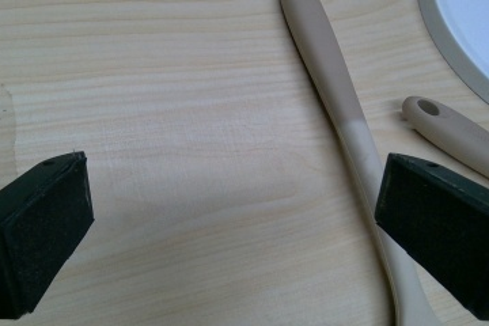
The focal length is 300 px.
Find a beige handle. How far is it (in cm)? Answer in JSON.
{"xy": [450, 131], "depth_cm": 17.0}
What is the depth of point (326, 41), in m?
0.18
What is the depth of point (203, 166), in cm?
15.7
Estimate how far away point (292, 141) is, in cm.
16.9
